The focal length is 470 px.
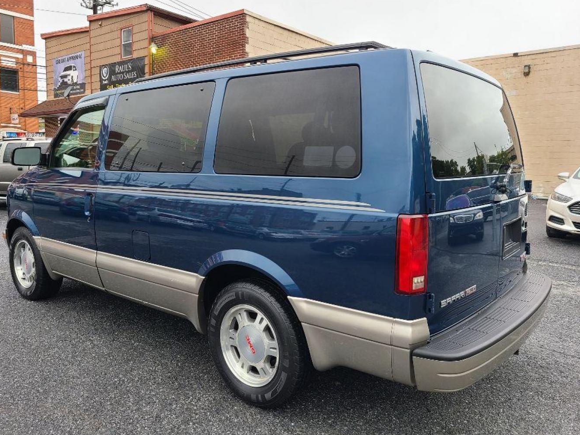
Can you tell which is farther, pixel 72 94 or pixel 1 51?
pixel 1 51

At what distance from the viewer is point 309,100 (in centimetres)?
262

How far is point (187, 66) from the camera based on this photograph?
15032 millimetres

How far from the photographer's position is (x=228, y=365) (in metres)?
2.98

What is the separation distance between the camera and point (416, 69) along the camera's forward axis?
2.34 meters

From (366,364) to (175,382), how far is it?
1.44 m

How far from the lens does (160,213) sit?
322 cm

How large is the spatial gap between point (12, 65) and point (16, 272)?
42.4 meters

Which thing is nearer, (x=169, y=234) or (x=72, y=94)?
(x=169, y=234)

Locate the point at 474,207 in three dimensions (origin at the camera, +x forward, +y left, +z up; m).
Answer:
(2.60, -1.02, 0.05)

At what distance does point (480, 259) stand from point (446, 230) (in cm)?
46

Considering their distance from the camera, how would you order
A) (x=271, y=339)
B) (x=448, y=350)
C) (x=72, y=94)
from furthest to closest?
(x=72, y=94)
(x=271, y=339)
(x=448, y=350)

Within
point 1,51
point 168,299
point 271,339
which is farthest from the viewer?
point 1,51

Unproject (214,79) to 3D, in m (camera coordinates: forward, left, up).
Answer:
(3.13, 0.51, 0.93)

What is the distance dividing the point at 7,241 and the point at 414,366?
468 centimetres

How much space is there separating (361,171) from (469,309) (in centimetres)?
104

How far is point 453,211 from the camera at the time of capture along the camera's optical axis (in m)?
2.42

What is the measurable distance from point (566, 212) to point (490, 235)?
20.7 feet

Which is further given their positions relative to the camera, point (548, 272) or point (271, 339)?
point (548, 272)

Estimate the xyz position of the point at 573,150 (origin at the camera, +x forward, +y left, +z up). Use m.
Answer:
(16.17, -9.74, 2.30)

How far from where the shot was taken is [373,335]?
7.56 ft

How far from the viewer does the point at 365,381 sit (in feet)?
10.6

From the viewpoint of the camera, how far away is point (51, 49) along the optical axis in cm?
2076
